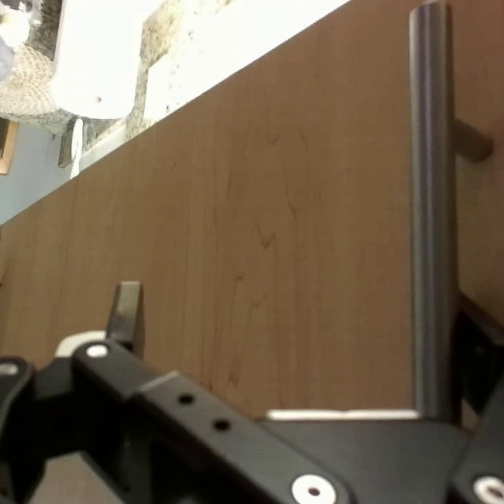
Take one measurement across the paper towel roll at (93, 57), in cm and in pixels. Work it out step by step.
True span ≈ 15.4 cm
Opposite edges: (55, 52), (138, 63)
Apparent span = sqrt((138 - 55)^2 + (63 - 52)^2) = 84 px
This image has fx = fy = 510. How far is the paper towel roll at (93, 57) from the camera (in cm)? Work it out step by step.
Depth = focal length * true span / apparent span = 510 * 15.4 / 84 = 93.5 cm
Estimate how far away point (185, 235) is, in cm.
30.4
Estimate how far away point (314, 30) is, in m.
0.246
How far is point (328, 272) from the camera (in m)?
0.210
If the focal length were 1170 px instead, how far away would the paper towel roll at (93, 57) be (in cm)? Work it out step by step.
Depth = focal length * true span / apparent span = 1170 * 15.4 / 84 = 214.5 cm
